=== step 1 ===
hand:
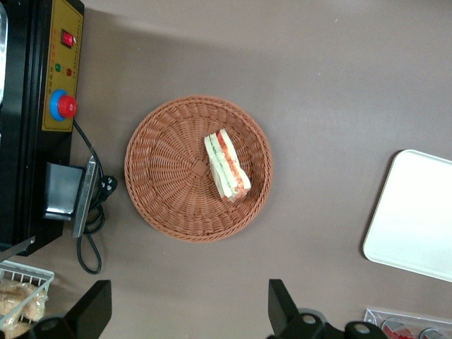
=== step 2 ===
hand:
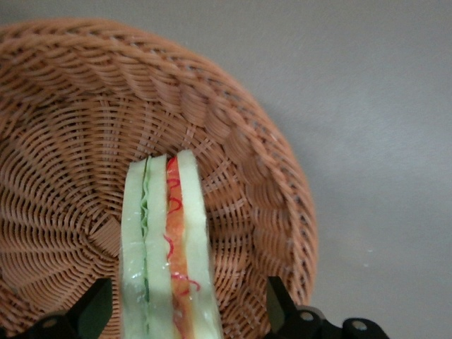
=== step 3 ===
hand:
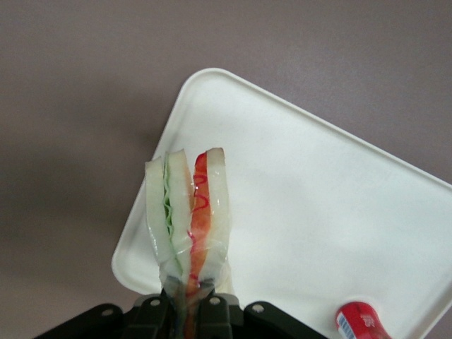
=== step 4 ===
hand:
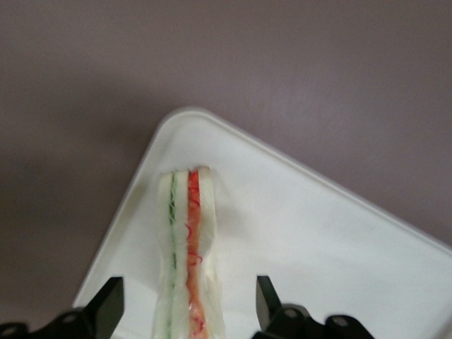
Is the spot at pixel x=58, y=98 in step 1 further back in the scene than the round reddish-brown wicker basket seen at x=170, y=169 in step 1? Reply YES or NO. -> NO
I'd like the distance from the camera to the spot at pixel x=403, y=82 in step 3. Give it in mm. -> About 266 mm.
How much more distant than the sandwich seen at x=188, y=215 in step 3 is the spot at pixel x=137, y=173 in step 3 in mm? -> My estimate is 147 mm.
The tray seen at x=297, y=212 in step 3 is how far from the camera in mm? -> About 298 mm.
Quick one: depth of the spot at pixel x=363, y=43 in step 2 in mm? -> The depth is 194 mm.
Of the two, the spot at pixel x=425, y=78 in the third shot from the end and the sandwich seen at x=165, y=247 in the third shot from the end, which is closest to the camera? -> Closer: the sandwich seen at x=165, y=247 in the third shot from the end
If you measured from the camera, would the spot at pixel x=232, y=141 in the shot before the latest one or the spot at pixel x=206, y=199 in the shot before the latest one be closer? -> The nearer one is the spot at pixel x=206, y=199 in the shot before the latest one.
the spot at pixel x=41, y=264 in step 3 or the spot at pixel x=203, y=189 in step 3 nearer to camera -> Should be the spot at pixel x=203, y=189 in step 3.
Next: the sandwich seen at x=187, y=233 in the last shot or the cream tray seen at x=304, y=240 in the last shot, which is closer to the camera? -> the sandwich
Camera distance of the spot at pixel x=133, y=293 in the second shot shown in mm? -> The depth is 149 mm.
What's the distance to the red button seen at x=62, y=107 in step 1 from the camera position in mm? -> Around 487 mm.
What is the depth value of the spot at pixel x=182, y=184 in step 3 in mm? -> The spot at pixel x=182, y=184 in step 3 sits about 159 mm away.
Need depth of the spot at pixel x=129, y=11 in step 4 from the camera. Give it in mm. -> 220 mm.
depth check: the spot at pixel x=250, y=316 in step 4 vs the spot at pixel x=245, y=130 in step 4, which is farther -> The more distant is the spot at pixel x=250, y=316 in step 4.
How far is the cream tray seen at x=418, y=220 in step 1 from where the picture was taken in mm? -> It's roughly 612 mm from the lens.
